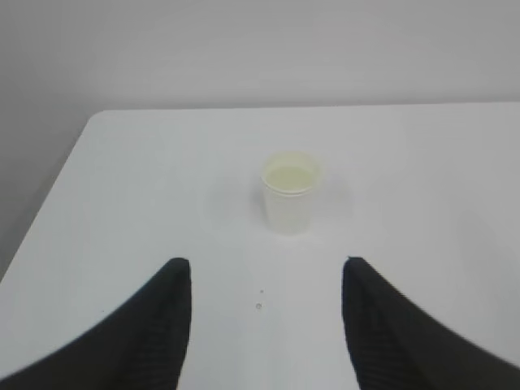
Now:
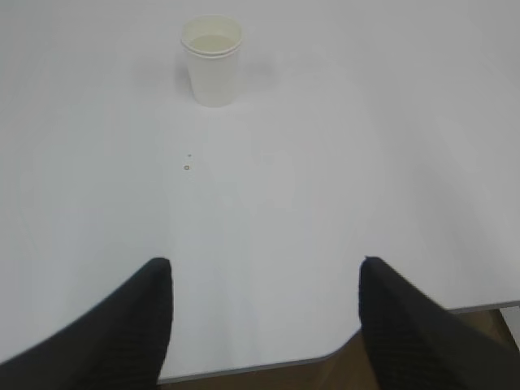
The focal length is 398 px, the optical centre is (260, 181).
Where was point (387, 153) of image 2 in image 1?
[483, 303]
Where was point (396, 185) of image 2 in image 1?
[497, 347]
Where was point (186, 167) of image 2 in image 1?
[258, 306]
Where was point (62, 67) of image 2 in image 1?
[145, 188]
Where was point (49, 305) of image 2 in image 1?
out of view
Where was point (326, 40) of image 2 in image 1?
[403, 163]
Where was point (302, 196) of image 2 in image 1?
hidden
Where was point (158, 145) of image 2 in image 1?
[229, 278]
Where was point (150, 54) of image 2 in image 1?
[227, 176]
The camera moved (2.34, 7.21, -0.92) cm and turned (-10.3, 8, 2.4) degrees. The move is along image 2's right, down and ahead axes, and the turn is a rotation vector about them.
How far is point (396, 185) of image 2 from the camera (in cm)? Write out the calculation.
In image 1: (497, 347)
Lens distortion: small
Without the rotation = (497, 347) rotated by (10.3, -8, -2.4) degrees = (422, 252)
Parallax in y = 252 − 185 = 67 px
Pixels from centre = 252 − 181 = 71 px
Depth = (focal length × move down − pixels from centre × move ahead) ÷ parallax = (398 × 7.21 − 71 × (-0.92)) ÷ 67 = (2869.58 − (-65.32)) ÷ 67 = 2934.9 ÷ 67 = 43.8 cm
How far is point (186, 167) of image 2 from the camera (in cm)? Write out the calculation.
In image 1: (258, 306)
Lens distortion: small
Without the rotation = (258, 306) rotated by (10.3, -8, -2.4) degrees = (207, 233)
Parallax in y = 233 − 167 = 66 px
Pixels from centre = 233 − 181 = 52 px
Depth = (focal length × move down − pixels from centre × move ahead) ÷ parallax = (398 × 7.21 − 52 × (-0.92)) ÷ 66 = (2869.58 − (-47.84)) ÷ 66 = 2917.42 ÷ 66 = 44.2 cm
